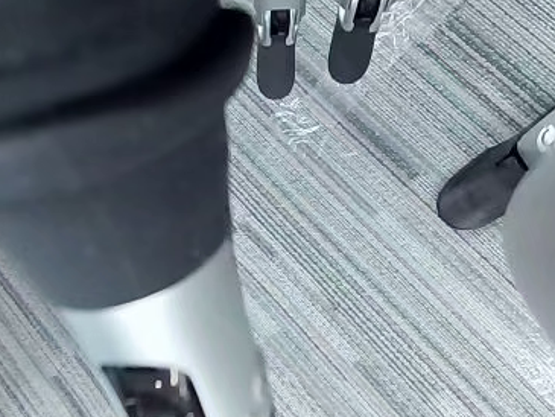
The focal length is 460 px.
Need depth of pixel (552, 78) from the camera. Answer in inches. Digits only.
21.0

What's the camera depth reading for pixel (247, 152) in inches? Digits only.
25.1

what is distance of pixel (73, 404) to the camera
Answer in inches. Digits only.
31.2

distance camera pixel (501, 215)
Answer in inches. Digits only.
22.2

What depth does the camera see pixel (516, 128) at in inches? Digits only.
21.6

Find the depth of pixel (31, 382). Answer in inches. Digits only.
32.3

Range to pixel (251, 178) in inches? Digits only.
25.2

